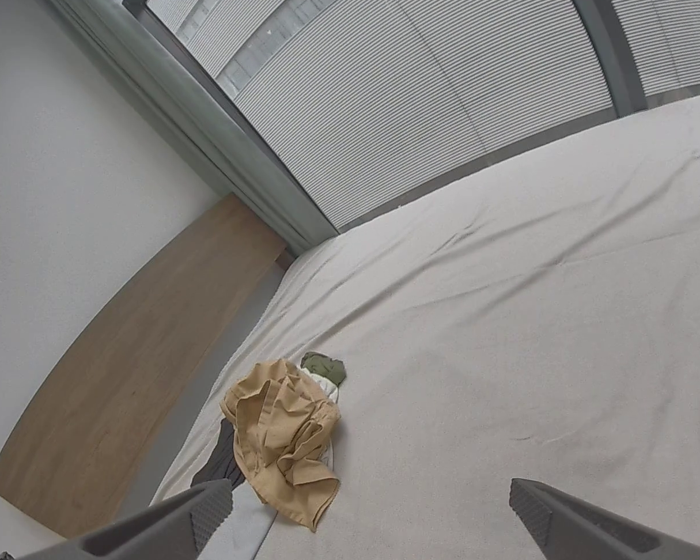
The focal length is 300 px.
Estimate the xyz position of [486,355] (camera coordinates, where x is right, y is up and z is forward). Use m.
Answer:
(0.209, -0.111, 0.417)

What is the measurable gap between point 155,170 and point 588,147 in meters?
1.668

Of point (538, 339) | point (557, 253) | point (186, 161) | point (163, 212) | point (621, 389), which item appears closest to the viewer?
point (621, 389)

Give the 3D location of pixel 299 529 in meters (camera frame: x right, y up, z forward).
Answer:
(-0.089, -0.391, 0.371)

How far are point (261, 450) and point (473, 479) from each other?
35.4 cm

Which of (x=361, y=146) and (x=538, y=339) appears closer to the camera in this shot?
(x=538, y=339)

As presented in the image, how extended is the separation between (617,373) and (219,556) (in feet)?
2.314

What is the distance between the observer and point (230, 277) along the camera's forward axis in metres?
1.260

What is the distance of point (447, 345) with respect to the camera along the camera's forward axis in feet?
1.591

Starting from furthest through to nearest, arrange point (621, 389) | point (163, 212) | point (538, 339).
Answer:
point (163, 212) > point (538, 339) > point (621, 389)

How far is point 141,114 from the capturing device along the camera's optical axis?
4.086ft

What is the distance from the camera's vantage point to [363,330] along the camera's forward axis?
2.240ft

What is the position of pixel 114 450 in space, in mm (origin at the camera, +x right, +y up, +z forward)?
(-744, -486, 682)

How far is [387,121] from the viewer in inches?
46.42

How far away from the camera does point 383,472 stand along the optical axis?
1.227ft

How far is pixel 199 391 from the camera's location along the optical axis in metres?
1.002

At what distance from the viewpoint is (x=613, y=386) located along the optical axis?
0.840 feet

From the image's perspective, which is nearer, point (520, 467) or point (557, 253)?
point (520, 467)

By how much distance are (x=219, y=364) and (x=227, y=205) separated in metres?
0.745

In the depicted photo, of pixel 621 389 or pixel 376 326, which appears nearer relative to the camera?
pixel 621 389

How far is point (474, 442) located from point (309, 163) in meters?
1.361

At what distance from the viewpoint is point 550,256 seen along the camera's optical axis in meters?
0.481

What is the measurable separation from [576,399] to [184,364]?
112.6 cm
